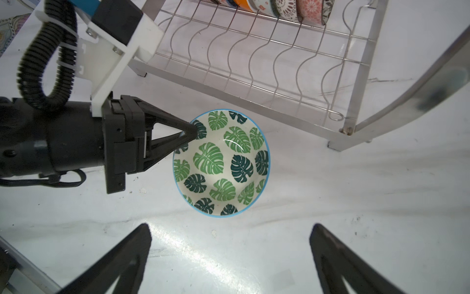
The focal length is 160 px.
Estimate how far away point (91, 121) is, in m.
0.13
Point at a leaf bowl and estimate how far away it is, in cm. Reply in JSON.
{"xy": [221, 164], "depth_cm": 24.2}
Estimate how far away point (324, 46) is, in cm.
29.2
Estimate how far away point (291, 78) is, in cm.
28.9
